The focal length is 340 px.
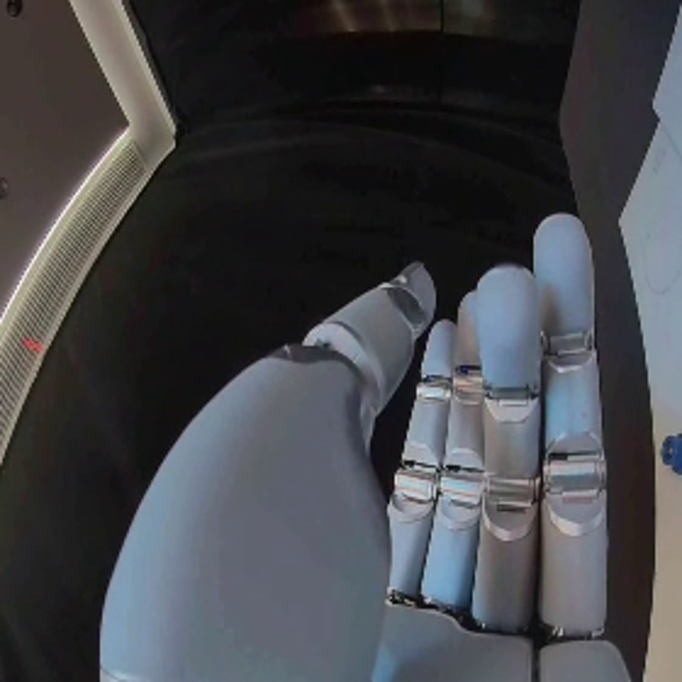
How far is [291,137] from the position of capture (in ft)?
3.744

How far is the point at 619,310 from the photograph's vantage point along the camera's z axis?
26.4 cm

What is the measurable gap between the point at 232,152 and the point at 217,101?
31.3 cm

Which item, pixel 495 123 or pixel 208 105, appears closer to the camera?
pixel 495 123

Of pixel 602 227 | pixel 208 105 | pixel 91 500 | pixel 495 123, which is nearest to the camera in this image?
pixel 602 227

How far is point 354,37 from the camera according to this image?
97.2 centimetres

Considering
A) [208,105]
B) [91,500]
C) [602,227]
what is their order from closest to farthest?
[602,227], [91,500], [208,105]

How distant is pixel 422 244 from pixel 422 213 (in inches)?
3.62

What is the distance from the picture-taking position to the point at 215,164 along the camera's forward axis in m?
1.204

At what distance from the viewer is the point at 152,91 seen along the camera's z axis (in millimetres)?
1292

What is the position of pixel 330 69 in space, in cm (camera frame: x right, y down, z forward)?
(-4.5, -78.8, 108.1)

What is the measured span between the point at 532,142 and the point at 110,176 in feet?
5.414

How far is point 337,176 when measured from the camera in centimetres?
98.1

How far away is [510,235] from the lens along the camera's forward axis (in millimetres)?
760

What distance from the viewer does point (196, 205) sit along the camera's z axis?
3.665ft

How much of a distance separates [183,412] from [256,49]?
108.8 cm

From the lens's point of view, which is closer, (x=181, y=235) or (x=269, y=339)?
(x=269, y=339)

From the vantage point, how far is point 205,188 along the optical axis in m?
1.147

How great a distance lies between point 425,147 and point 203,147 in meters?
0.924

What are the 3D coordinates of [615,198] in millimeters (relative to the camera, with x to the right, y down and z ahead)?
(299, -141, 287)

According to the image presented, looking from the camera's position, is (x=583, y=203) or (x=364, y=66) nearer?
(x=583, y=203)

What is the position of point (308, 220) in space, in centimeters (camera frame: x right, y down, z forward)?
(-9.3, -27.4, 92.7)

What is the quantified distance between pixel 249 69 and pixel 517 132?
3.278 feet
